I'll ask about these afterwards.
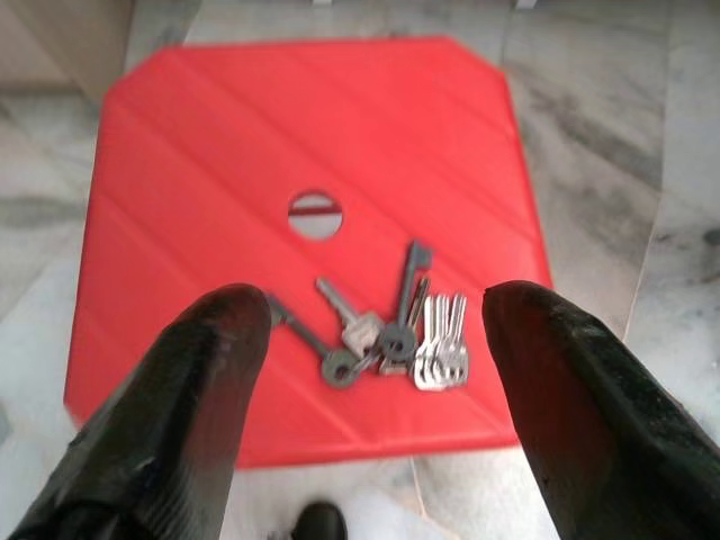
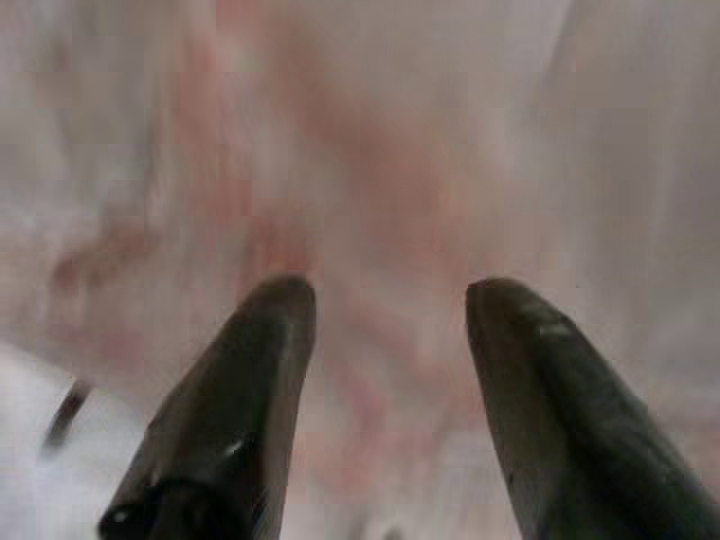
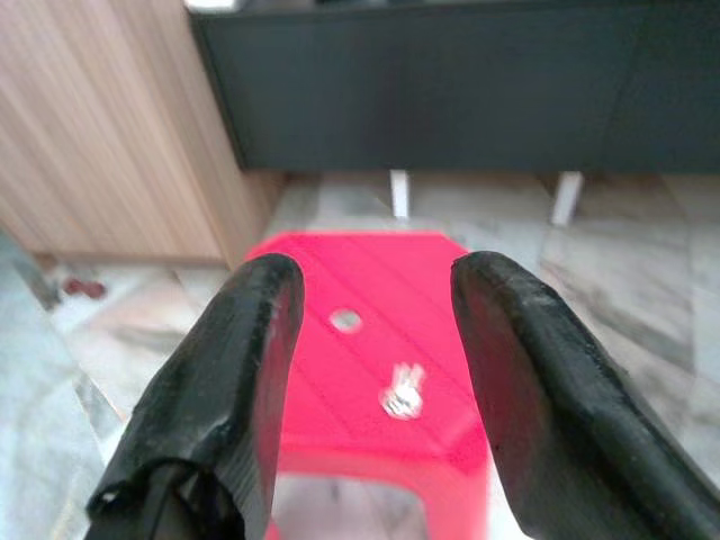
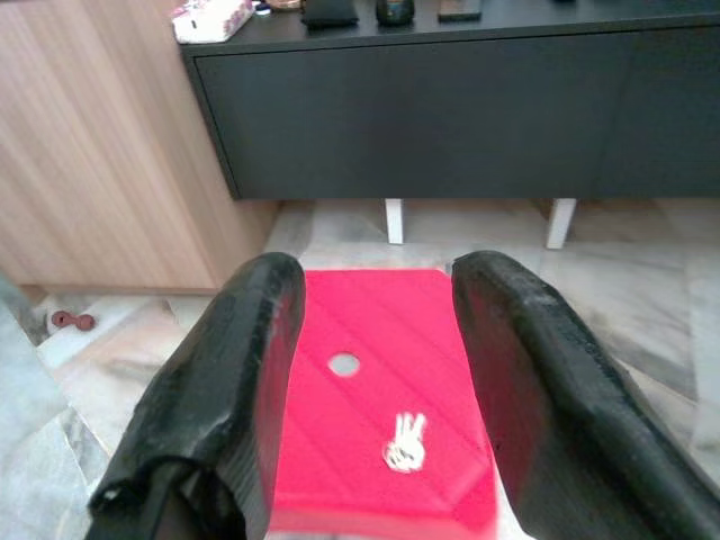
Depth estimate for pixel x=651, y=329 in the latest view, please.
37.4 inches
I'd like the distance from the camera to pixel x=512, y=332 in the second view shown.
3.0 inches
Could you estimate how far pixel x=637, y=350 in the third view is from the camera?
35.2 inches
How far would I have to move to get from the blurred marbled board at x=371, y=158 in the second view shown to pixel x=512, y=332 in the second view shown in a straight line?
3.3 inches
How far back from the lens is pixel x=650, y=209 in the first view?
30.5 inches
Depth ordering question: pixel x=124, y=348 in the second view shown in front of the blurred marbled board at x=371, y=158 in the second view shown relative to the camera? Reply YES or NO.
NO
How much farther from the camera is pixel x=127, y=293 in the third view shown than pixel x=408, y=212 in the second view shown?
38.7 inches
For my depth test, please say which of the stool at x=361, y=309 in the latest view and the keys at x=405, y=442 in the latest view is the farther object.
The stool
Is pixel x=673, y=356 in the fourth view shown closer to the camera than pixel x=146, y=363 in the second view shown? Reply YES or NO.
NO
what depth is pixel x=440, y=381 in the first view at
8.9 inches
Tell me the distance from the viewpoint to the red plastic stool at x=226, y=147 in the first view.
10.9 inches
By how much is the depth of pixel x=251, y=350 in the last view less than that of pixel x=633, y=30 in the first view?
33.1 inches
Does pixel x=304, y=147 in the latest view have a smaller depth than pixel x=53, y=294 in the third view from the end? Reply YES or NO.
NO
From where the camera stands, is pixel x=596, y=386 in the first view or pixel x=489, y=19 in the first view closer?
Pixel x=596, y=386 in the first view
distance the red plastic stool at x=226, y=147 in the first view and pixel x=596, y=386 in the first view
10.2 inches
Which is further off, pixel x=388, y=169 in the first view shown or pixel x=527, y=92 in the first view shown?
Pixel x=527, y=92 in the first view shown
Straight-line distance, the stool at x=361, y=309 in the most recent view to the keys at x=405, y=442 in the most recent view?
6.2 inches
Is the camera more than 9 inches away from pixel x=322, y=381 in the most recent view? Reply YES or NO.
YES
